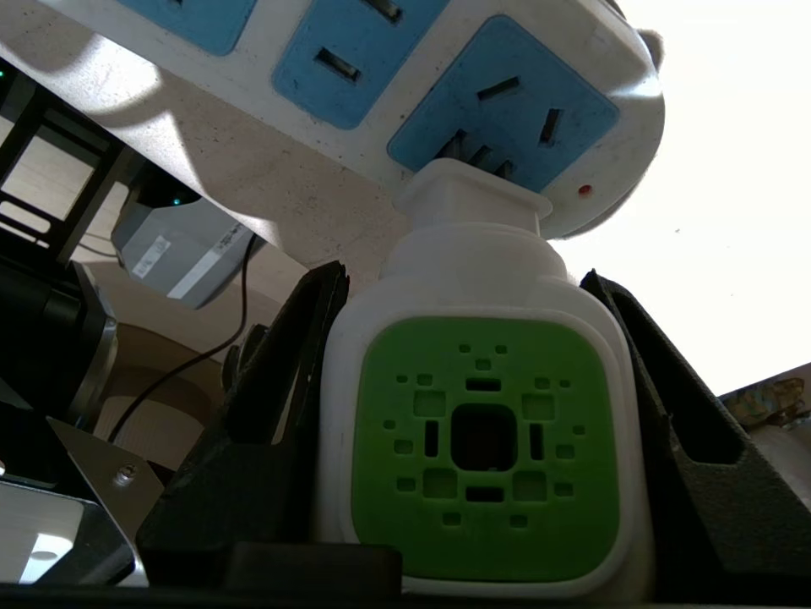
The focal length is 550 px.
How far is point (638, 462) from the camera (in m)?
0.081
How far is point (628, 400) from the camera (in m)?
0.085
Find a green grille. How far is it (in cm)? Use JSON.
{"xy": [486, 493], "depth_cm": 7.7}
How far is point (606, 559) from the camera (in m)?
0.074
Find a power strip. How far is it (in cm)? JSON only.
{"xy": [508, 85], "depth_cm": 11.7}
